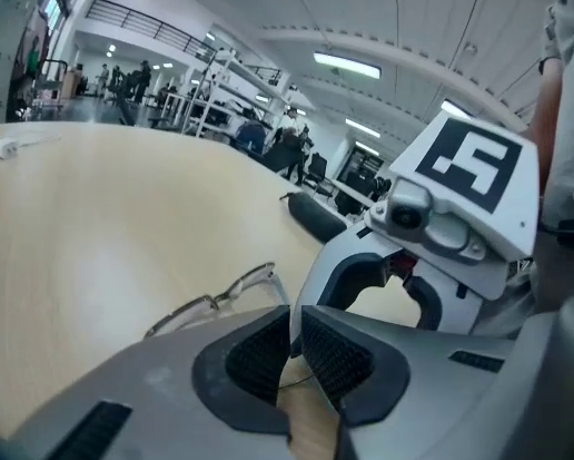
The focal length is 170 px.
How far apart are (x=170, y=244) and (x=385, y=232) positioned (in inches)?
7.50

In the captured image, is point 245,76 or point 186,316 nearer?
point 186,316

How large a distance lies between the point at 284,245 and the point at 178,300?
16.3 centimetres

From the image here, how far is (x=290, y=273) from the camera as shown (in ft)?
0.677

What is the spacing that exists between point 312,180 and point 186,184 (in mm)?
2797

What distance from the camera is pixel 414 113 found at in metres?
2.468

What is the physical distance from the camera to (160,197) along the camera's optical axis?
208 millimetres

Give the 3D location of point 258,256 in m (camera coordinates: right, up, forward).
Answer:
(-0.035, -0.033, 0.205)

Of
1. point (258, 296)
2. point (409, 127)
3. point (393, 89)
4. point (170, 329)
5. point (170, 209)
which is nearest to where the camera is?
point (170, 329)

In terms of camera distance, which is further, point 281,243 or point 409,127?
point 409,127

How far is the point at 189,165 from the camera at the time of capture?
355mm

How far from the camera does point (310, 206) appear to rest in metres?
0.331

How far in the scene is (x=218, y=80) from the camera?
1.990 metres

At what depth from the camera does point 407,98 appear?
2180 millimetres

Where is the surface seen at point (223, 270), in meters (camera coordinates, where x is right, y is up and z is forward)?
(-0.064, -0.040, 0.162)

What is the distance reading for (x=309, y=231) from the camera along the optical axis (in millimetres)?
323

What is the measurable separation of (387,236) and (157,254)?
0.189 metres

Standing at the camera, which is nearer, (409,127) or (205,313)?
(205,313)

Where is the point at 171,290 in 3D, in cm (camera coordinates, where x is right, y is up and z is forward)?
(-9.3, -4.9, 11.8)

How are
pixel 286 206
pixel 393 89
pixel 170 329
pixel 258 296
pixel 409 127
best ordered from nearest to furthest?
pixel 170 329 < pixel 258 296 < pixel 286 206 < pixel 393 89 < pixel 409 127

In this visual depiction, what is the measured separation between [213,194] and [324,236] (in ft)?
0.714

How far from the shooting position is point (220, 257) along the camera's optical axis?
17.4 cm

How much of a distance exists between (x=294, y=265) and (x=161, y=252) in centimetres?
15.5
